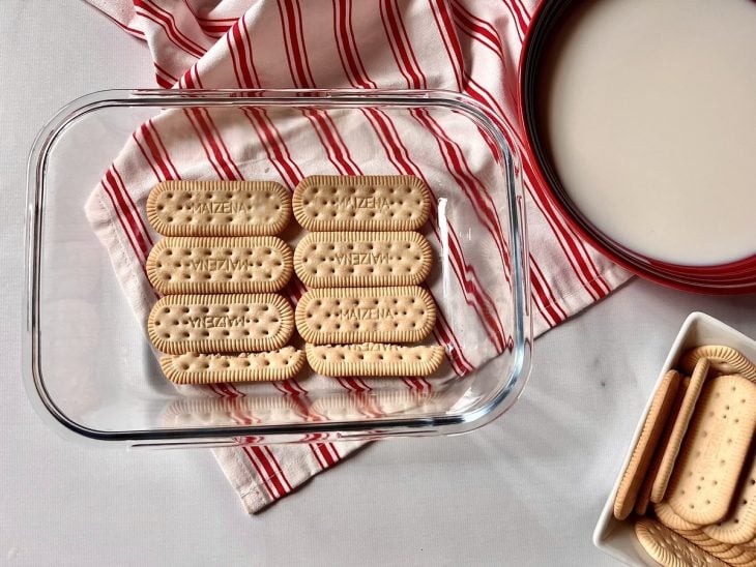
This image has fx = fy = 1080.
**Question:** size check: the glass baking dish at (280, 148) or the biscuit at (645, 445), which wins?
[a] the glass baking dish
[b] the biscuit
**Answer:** a

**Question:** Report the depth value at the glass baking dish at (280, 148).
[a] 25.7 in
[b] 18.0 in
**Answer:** b

